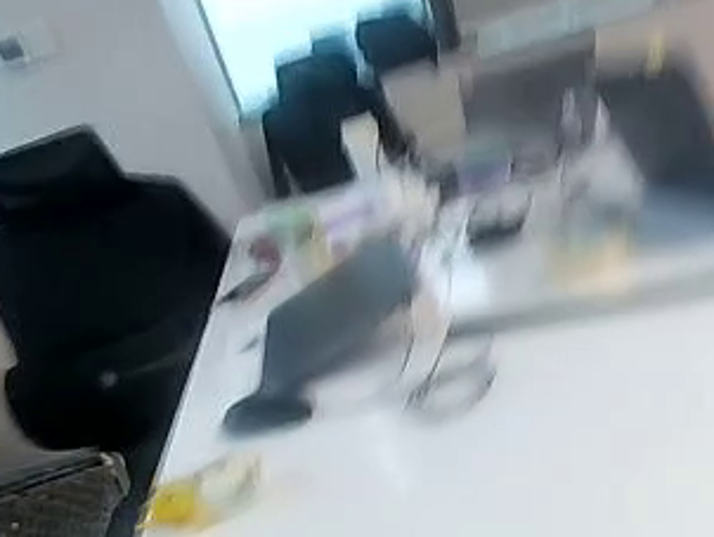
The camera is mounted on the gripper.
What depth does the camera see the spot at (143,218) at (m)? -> 1.645 meters
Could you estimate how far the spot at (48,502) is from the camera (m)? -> 0.082 meters
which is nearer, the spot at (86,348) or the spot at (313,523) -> the spot at (313,523)
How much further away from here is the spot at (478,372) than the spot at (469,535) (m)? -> 0.233 meters
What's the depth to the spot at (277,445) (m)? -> 0.701 meters
